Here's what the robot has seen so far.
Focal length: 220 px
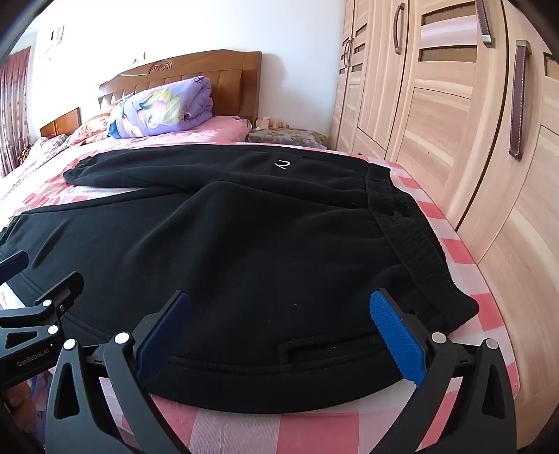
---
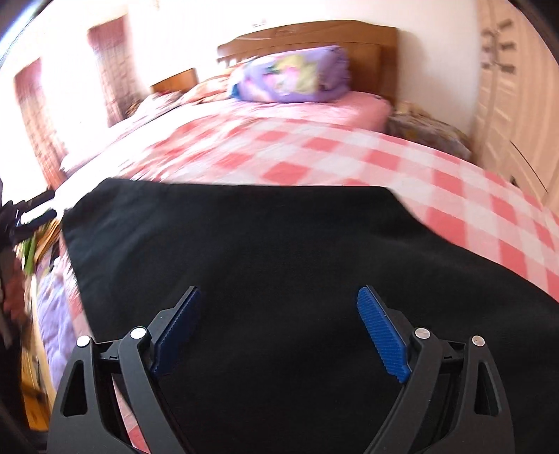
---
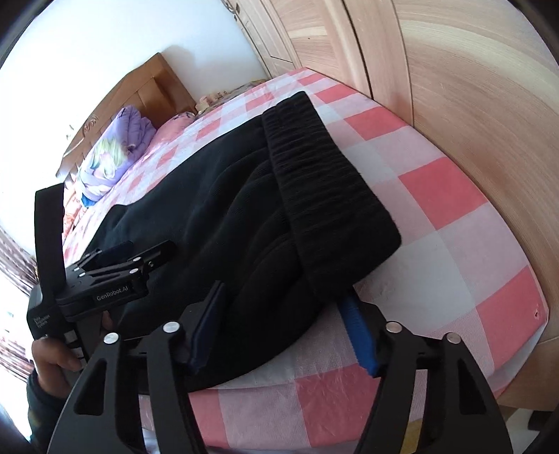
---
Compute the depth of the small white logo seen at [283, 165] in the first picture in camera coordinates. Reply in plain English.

About 37.2 centimeters.

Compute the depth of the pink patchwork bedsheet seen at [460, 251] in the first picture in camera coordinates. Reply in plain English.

Looks like 24.4 centimeters.

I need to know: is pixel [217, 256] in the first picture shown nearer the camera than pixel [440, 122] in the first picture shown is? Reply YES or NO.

YES

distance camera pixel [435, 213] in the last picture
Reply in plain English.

Around 11.8 centimeters.

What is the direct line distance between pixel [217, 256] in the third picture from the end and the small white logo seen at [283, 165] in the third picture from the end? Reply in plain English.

They're about 22.9 centimeters apart.

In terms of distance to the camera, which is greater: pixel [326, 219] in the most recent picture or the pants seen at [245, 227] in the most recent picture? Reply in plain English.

Farther: the pants seen at [245, 227] in the most recent picture

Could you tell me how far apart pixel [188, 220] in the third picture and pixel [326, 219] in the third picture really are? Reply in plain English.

13.9 centimeters or so.

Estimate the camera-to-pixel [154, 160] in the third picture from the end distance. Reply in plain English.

40.4 centimeters.

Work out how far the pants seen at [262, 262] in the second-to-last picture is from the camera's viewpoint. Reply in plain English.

It's roughly 19.1 centimeters from the lens.

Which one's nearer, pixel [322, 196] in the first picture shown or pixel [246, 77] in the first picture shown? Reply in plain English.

That would be pixel [322, 196] in the first picture shown.

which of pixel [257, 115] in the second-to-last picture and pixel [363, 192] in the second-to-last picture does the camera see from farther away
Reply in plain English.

Pixel [257, 115] in the second-to-last picture, it's more distant.

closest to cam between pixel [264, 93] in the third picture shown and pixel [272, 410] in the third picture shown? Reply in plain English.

Looks like pixel [272, 410] in the third picture shown.

